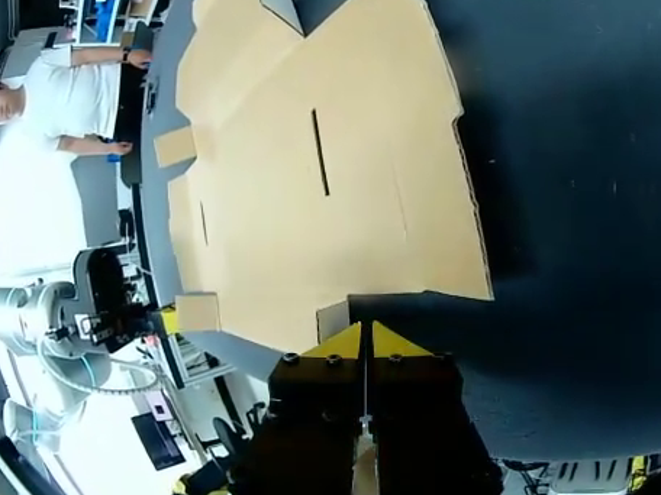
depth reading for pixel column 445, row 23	3.2 inches
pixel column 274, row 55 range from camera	6.4 inches
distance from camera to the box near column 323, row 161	5.5 inches
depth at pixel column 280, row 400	3.0 inches
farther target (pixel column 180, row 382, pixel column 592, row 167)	Pixel column 180, row 382
